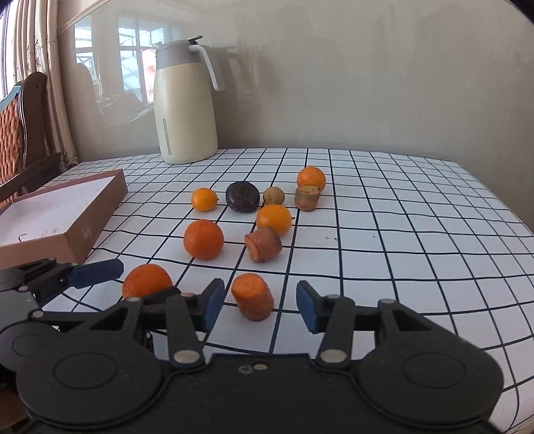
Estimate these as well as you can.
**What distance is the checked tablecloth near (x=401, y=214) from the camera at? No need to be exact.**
28 centimetres

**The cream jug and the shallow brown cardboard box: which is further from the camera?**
the cream jug

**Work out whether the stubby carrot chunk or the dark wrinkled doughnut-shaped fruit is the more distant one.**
the dark wrinkled doughnut-shaped fruit

